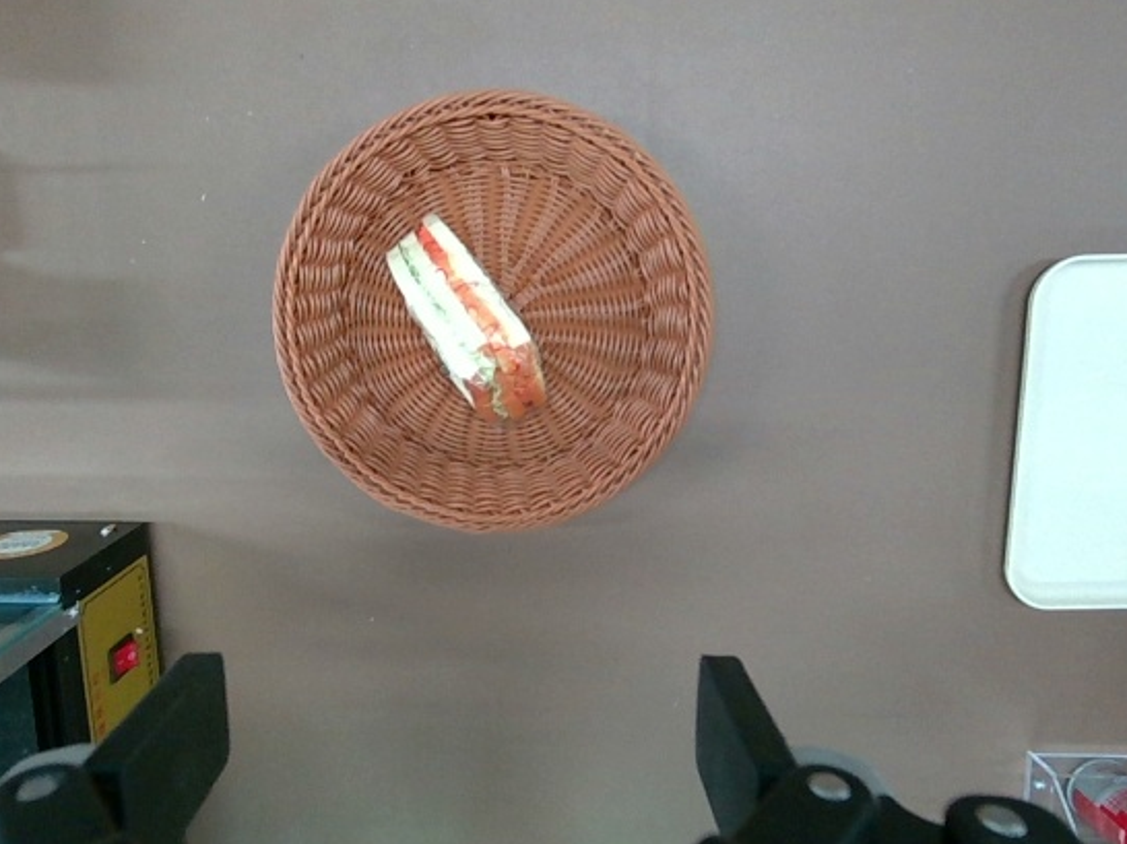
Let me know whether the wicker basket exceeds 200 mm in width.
yes
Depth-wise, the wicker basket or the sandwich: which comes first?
the sandwich
